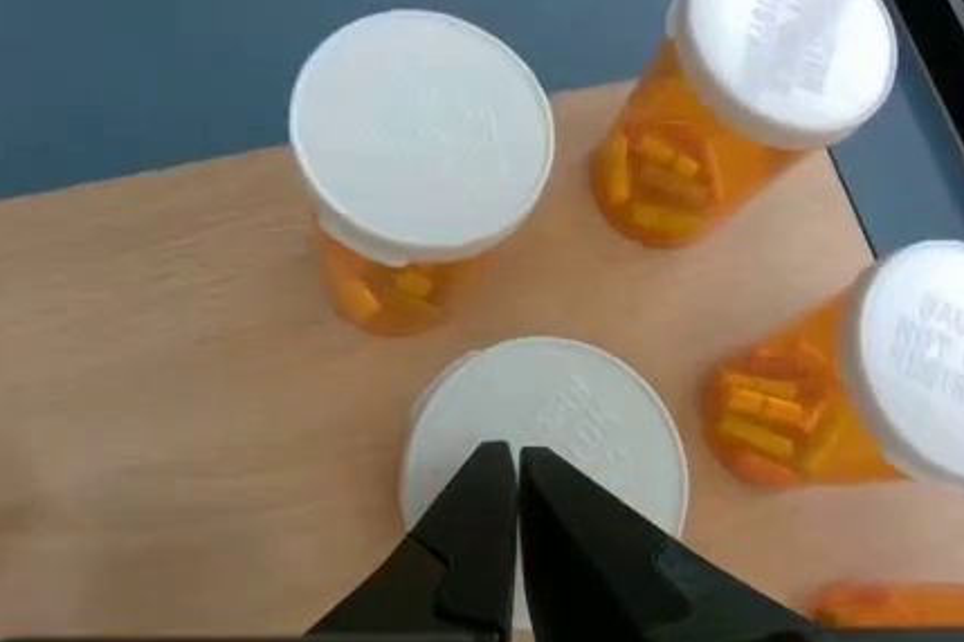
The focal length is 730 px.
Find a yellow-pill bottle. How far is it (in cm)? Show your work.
Position in the image: (765, 84)
Endpoints: (672, 5), (785, 169)
Size in the image = √((785 - 672)² + (169 - 5)²) = 199 px
Actual size ≈ 4.1 cm
Distance = focal length · actual size / size in the image = 730 · 4.1 / 199 = 15.0 cm
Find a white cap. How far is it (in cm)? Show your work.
Position in the image: (421, 115)
Endpoints: (296, 149), (550, 121)
Size in the image = √((550 - 296)² + (149 - 121)²) = 256 px
Actual size ≈ 4.3 cm
Distance = focal length · actual size / size in the image = 730 · 4.3 / 256 = 12.3 cm
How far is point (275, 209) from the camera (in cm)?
18.4
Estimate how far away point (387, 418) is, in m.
0.177
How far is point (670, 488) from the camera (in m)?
0.117
